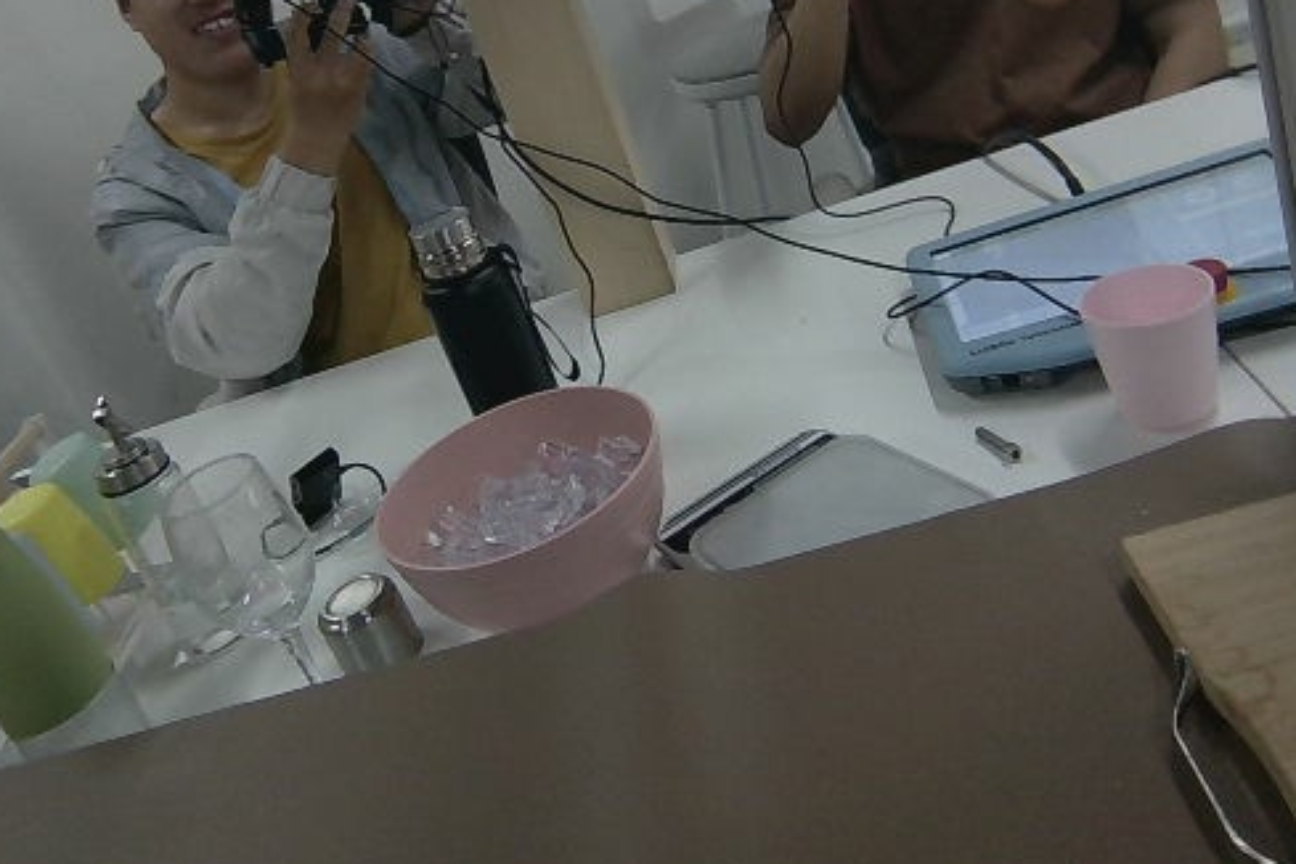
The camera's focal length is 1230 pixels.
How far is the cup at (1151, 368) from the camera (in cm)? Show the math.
Physical span ≈ 10.2 cm
Edge pixels: (1146, 267), (1155, 431)
Span in the image = sqrt((1155 - 1146)^2 + (431 - 267)^2) = 164 px
Distance from the camera = focal length * physical span / span in the image = 1230 * 10.2 / 164 = 76.5 cm
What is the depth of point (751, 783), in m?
0.49
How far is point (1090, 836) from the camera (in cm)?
41.5
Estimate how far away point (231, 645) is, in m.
0.93
